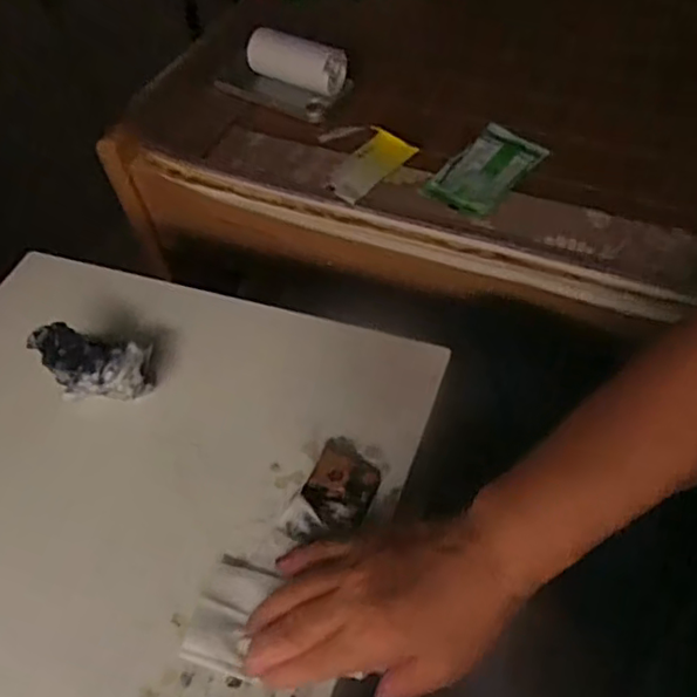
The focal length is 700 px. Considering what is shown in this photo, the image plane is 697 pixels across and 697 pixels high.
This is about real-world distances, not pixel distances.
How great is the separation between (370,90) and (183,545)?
1.639ft

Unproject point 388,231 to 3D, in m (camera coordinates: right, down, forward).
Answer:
(0.037, -0.107, 0.636)

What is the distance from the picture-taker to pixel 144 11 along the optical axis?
892 millimetres

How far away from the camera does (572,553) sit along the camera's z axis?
35.1cm

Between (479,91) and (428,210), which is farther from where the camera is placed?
(479,91)

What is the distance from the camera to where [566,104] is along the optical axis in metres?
0.685

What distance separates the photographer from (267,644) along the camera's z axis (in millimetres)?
387

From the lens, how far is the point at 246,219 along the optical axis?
0.726 meters

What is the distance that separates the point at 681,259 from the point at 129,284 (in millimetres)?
452

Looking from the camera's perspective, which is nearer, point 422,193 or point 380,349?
point 380,349

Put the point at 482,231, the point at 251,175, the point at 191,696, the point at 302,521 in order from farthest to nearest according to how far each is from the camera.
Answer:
the point at 251,175 > the point at 482,231 > the point at 302,521 > the point at 191,696

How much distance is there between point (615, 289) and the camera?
571 millimetres

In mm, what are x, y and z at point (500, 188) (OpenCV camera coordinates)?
(134, -141, 607)

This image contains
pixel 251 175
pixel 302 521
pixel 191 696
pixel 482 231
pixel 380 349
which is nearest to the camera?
pixel 191 696

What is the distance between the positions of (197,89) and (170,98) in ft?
0.097

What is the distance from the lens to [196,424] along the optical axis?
0.525 m

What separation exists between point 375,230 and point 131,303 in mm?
223

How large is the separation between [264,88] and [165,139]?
0.392ft

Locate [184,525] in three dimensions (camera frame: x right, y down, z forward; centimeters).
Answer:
(-10.9, 11.8, 47.7)

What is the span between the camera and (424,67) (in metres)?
0.709

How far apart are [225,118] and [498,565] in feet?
1.732

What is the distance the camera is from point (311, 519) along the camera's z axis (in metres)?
0.449
